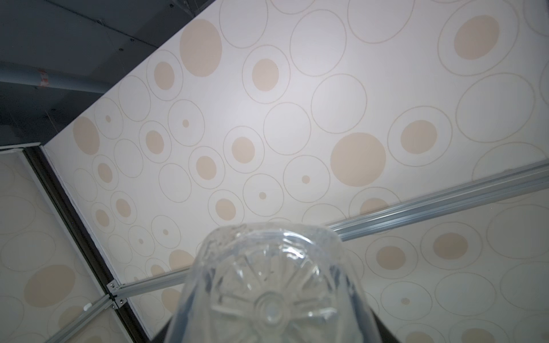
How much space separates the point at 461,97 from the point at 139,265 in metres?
0.93

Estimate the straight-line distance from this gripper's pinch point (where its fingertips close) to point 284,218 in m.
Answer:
0.38

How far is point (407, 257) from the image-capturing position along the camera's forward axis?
417mm

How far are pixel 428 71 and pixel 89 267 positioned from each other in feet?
3.46

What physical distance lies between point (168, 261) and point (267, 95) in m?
0.56

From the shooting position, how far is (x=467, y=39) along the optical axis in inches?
12.18

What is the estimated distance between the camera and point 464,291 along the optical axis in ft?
1.33

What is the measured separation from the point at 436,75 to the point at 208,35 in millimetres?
442

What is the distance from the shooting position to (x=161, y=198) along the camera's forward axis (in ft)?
1.79

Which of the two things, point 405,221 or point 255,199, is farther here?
point 255,199

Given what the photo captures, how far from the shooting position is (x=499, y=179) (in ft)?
1.07

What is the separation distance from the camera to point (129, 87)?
48.7 centimetres

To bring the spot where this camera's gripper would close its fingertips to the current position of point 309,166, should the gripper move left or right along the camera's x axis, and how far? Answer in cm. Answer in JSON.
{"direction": "right", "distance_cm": 7.9}

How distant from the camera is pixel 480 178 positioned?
347 millimetres

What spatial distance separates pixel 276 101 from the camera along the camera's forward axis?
40.5cm

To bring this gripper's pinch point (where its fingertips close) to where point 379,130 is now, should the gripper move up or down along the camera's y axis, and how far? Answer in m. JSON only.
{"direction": "up", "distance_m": 0.122}

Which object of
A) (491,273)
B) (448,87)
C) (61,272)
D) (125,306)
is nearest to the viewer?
(448,87)

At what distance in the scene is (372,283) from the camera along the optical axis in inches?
17.88

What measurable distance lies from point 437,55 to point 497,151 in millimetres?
188

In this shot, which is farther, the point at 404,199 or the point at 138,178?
the point at 138,178

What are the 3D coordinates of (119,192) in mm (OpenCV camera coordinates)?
(-470, 64, 583)

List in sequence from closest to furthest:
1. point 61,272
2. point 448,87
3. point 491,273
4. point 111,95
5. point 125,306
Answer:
point 448,87
point 491,273
point 111,95
point 61,272
point 125,306

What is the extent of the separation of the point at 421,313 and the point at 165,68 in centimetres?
79.8

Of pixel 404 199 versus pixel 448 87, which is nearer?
pixel 448 87

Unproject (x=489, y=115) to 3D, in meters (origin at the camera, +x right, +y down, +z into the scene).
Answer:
(0.365, -0.086, 0.324)

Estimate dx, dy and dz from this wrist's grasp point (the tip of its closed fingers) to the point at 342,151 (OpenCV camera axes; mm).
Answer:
(143, -86, 303)

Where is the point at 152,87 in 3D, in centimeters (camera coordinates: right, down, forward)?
(-29.9, -18.9, 47.1)
